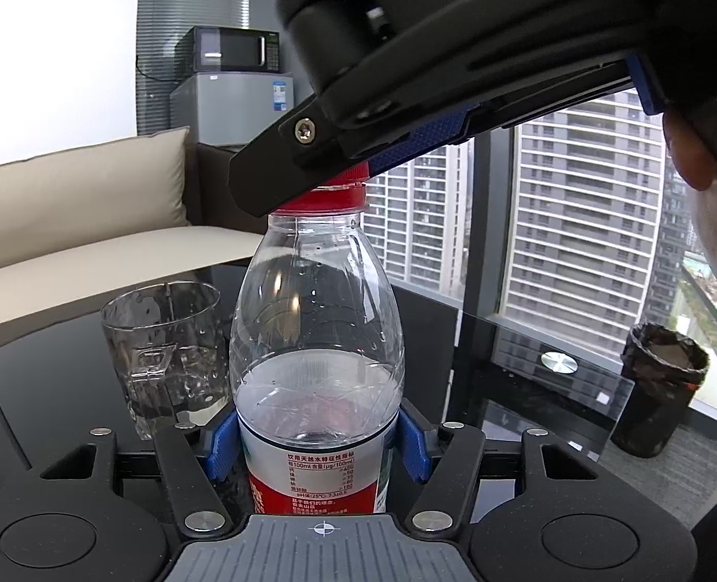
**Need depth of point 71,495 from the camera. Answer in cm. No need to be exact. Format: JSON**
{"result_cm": 5}

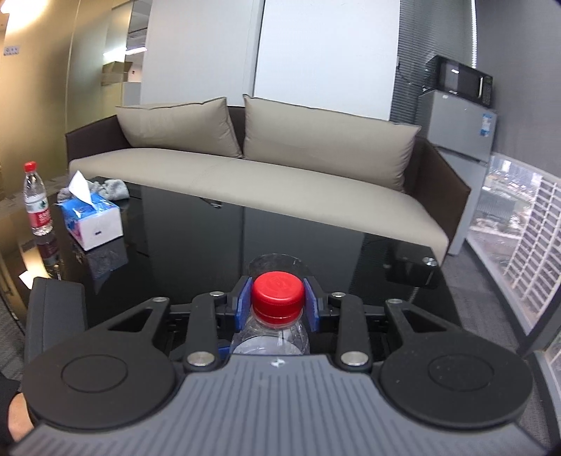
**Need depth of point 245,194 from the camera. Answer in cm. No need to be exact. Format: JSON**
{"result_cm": 96}

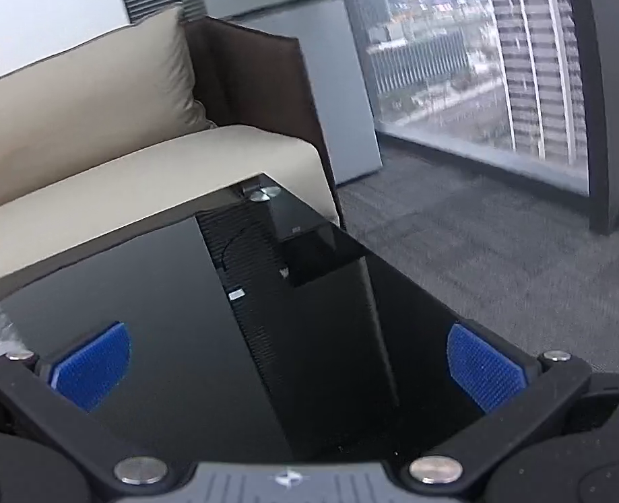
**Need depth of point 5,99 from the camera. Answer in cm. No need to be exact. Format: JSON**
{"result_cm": 119}

